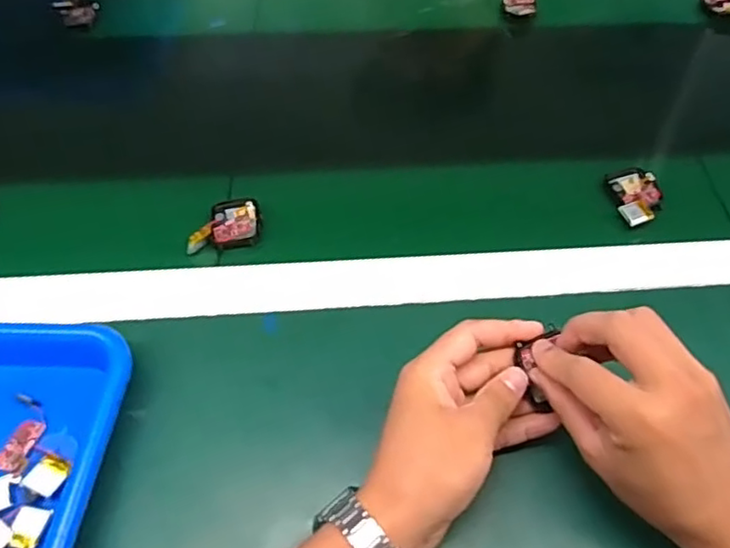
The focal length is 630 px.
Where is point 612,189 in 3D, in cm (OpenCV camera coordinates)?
(20.9, -7.1, 50.5)

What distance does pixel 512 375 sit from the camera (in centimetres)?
36.7

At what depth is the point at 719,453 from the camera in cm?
30.0

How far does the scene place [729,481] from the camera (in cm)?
30.2

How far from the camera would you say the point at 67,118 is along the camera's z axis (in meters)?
0.72

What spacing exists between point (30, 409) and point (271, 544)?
17.0cm

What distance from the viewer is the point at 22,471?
1.305 ft

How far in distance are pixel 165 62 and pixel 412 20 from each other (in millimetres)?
302

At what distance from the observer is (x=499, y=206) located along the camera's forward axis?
20.87 inches

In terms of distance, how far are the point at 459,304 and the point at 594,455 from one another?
15.2cm

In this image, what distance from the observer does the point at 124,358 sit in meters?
0.42

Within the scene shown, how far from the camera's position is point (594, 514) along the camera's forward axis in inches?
14.19

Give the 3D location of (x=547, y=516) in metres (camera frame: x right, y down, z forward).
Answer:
(0.108, 0.138, 0.364)

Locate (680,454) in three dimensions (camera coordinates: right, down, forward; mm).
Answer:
(153, 86, 294)

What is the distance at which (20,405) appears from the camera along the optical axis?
0.42m

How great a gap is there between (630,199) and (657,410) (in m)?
0.26
